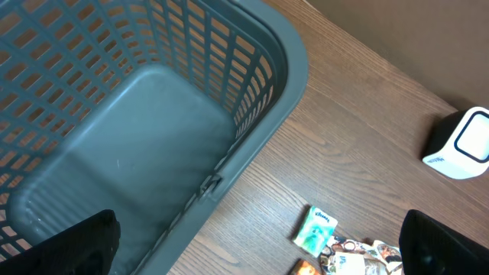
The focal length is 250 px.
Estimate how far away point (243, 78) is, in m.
0.33
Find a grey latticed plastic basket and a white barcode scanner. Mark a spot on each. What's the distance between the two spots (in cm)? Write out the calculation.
Grey latticed plastic basket: pixel (151, 86), depth ≈ 46.5 cm
White barcode scanner: pixel (457, 148), depth ≈ 46.2 cm
Difference across the image ≈ 58.7 cm
Depth difference = 46.5 - 46.2 = 0.3 cm
Total distance = √(difference across the image² + depth difference²) = √(58.7² + 0.3²) = 58.7 cm
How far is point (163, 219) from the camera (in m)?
0.42
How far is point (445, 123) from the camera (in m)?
0.51
